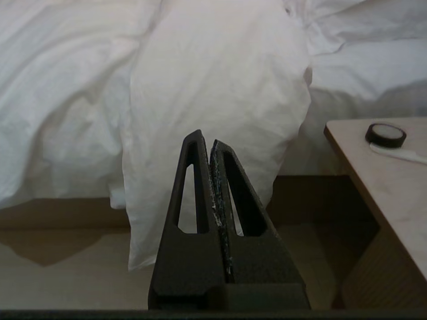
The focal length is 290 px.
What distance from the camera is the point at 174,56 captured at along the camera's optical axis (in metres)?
0.484

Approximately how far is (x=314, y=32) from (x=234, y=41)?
20.0 cm

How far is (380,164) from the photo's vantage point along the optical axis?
456 mm

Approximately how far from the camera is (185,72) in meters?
0.476

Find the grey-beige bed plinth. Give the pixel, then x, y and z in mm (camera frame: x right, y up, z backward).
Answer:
(79, 213), at (-408, -165, -847)

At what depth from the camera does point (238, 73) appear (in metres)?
0.490

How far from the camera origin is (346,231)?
3.085 feet

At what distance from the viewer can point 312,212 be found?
0.922 metres

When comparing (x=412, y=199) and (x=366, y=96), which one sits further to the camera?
(x=366, y=96)

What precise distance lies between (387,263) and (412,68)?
376 millimetres

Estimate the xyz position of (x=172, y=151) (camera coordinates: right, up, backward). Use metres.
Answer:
(-0.068, 0.014, -0.471)

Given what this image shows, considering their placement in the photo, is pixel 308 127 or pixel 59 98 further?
pixel 308 127

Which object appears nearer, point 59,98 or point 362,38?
point 59,98

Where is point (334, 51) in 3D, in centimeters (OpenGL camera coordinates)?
(23.7, 21.5, -59.2)

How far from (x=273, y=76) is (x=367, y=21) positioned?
265 millimetres

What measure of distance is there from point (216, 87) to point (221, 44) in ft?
0.277

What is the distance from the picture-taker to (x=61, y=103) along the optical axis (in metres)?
0.479

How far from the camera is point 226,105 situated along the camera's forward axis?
0.479 metres
